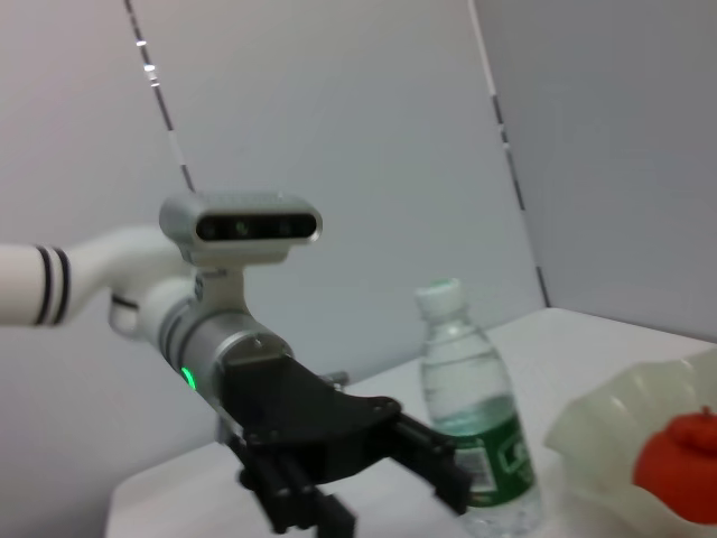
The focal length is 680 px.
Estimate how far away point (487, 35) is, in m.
0.867
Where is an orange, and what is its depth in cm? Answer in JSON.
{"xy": [678, 460], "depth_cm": 39.7}
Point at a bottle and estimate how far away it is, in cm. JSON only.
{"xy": [476, 415], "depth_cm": 44.8}
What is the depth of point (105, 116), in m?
0.790
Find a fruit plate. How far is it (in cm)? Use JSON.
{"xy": [605, 432], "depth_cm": 48.9}
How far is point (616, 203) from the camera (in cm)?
74.2
